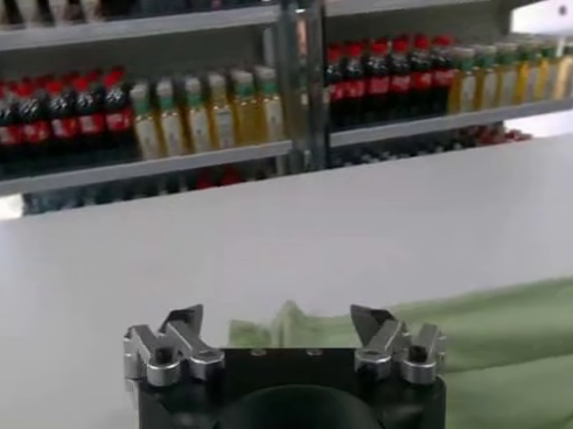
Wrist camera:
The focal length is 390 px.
How far from the camera would you say point (204, 252) is?
1) 42.0 cm
2) 92.2 cm
-> 1
Where along the depth axis is point (489, 166), counting from the camera?
1) 61.8 cm
2) 101.8 cm
3) 37.5 cm
4) 22.8 cm
-> 1
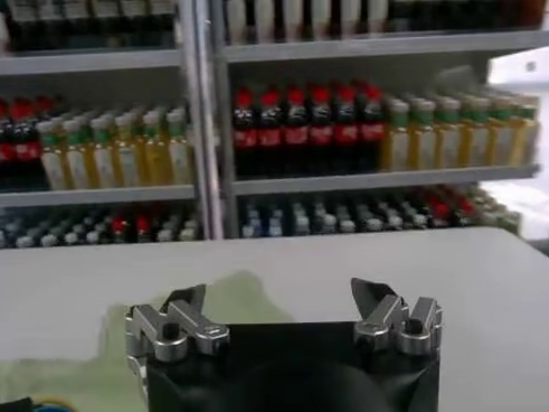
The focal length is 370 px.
How far from the camera would you say point (538, 128) is?
1) 222.6 cm
2) 104.7 cm
-> 2
Where along the depth axis is point (216, 261), counting from the camera?
1) 24.3 cm
2) 100.0 cm
3) 49.3 cm
-> 3
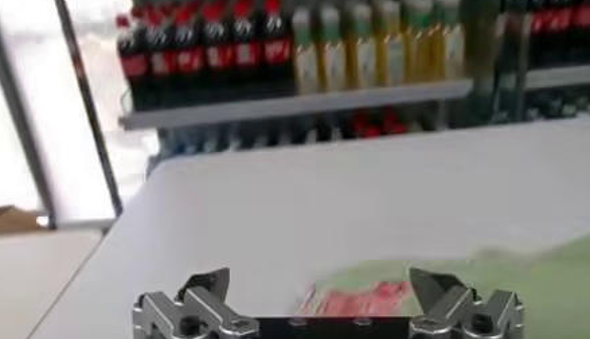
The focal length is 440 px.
How far from the camera would you say point (281, 46) is?
1) 228.7 cm
2) 108.5 cm
3) 332.1 cm
4) 157.5 cm
-> 2
Where along the depth axis is point (153, 123), counting from the camera?
1) 28.5 cm
2) 14.3 cm
3) 56.8 cm
4) 113.2 cm
-> 4
